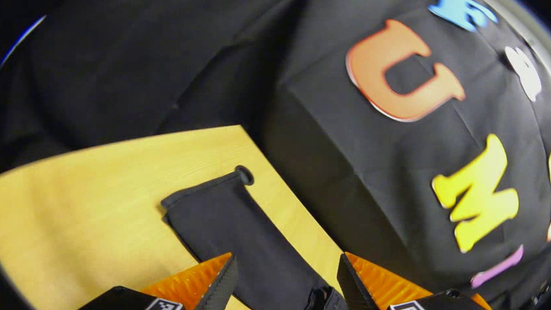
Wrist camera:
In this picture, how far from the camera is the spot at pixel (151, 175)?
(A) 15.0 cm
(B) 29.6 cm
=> B
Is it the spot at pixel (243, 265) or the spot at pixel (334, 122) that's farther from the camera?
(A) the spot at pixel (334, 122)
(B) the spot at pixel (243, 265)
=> A
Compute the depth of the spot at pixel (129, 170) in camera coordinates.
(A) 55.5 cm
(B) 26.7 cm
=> B
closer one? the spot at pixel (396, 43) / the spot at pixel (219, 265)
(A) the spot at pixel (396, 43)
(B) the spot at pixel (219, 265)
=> B
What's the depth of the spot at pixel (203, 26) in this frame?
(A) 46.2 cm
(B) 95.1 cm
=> A
